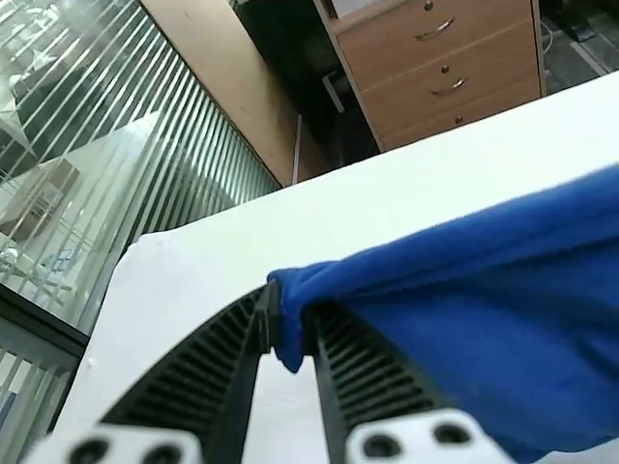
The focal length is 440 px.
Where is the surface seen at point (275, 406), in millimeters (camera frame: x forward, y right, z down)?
(423, -33, 168)

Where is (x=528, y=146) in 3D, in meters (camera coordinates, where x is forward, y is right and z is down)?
(0.491, 0.245, -0.096)

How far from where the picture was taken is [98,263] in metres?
0.820

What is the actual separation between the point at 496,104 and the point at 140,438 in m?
1.474

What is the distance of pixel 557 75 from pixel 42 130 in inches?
64.04

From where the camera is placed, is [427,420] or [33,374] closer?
[427,420]

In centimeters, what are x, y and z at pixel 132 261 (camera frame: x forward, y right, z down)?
(70.7, -28.5, 4.7)

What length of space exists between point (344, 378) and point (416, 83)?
4.482 ft

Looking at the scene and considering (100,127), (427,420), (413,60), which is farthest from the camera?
(413,60)

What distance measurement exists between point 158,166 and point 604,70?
149.5 centimetres

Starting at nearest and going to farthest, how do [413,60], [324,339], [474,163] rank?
[324,339] < [474,163] < [413,60]

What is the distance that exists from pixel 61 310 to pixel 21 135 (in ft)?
1.028

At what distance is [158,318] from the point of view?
590mm

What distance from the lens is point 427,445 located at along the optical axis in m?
0.072

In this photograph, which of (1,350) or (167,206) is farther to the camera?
(167,206)

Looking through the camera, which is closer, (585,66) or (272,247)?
(272,247)

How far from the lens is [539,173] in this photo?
46.1 cm

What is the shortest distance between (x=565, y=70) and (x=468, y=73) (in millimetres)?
555

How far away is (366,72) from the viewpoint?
1.339 meters

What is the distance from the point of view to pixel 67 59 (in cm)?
89.6

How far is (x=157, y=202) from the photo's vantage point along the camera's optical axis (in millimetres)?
1021

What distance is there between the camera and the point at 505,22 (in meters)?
1.167

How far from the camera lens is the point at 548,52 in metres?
1.681
